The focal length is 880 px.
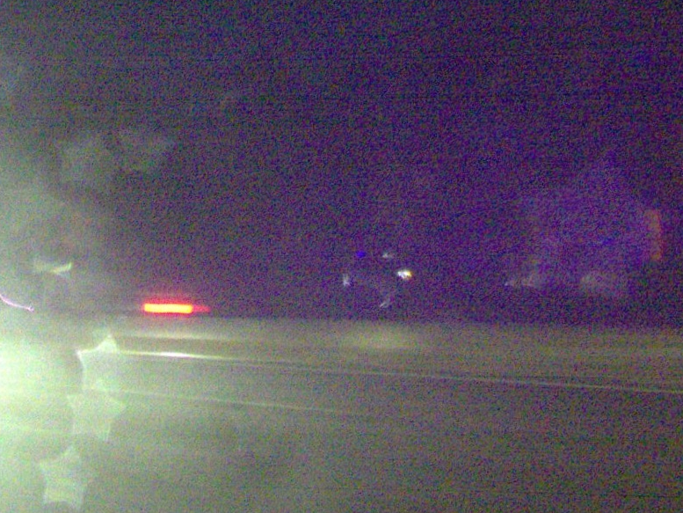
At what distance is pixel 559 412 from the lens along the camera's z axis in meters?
10.4

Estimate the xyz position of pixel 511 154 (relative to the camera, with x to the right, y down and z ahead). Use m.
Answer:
(9.12, -5.56, 53.06)

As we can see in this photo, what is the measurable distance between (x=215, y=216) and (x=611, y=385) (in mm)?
64582

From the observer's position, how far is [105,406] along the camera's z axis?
10.4 metres

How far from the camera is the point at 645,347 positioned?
533 inches

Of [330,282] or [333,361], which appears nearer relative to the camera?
[333,361]

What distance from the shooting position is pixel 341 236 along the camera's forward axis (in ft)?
250

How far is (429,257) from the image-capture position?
65.9 metres

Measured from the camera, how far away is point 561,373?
1381 cm

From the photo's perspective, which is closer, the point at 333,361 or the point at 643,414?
the point at 643,414

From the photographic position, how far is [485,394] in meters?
11.8

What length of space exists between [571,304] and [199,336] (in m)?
6.84

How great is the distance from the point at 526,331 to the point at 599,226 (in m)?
40.4

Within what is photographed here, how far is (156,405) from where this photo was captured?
35.1ft

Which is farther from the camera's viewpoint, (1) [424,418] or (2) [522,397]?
(2) [522,397]

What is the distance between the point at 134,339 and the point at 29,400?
7.00 meters

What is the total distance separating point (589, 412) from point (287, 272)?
186 ft

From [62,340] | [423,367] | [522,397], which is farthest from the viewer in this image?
[62,340]

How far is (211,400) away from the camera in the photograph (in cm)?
1099

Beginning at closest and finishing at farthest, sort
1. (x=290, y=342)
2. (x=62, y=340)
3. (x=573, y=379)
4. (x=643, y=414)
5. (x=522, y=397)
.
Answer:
(x=643, y=414) → (x=522, y=397) → (x=573, y=379) → (x=290, y=342) → (x=62, y=340)

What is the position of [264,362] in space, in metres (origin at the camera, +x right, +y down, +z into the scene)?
(-1.42, 1.88, 16.14)

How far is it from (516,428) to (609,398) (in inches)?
109

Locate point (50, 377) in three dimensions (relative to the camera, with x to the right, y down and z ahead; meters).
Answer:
(-4.70, 1.93, 13.70)
